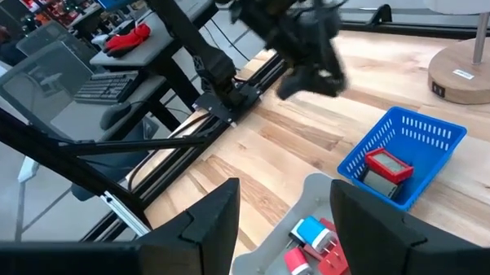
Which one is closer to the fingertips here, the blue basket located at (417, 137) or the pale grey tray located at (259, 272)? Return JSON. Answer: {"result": "pale grey tray"}
